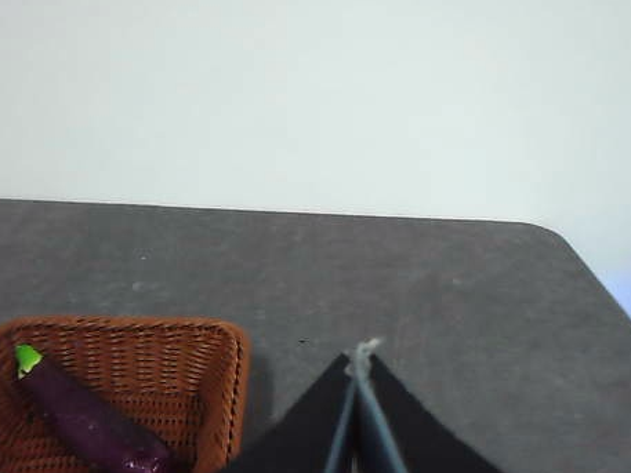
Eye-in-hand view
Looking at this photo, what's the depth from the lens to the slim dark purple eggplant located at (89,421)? 42.9 cm.
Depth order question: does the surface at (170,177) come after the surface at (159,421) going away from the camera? Yes.
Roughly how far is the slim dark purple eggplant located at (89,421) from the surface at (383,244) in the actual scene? 44.0 cm.
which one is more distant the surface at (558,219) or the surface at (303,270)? The surface at (558,219).
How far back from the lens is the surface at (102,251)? 71.4 cm.
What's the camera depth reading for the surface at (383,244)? 78.2 cm.
